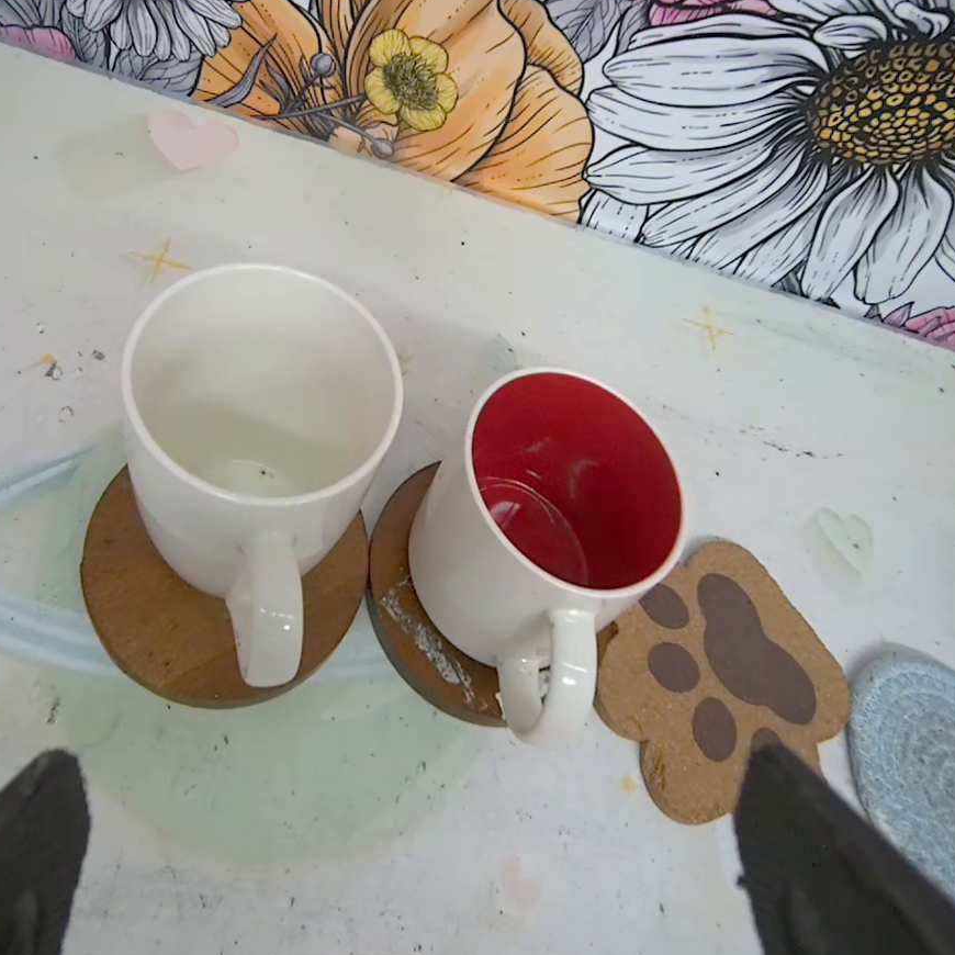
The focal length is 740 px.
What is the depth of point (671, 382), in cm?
43.2
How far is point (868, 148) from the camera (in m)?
0.452
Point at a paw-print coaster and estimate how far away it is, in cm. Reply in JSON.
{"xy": [718, 674], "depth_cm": 32.6}
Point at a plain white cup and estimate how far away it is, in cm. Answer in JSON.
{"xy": [257, 358], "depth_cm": 26.2}
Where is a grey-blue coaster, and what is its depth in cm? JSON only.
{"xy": [952, 784], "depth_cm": 32.8}
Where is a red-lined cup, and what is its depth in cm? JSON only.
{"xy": [549, 527], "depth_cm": 33.1}
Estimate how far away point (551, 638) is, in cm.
23.9
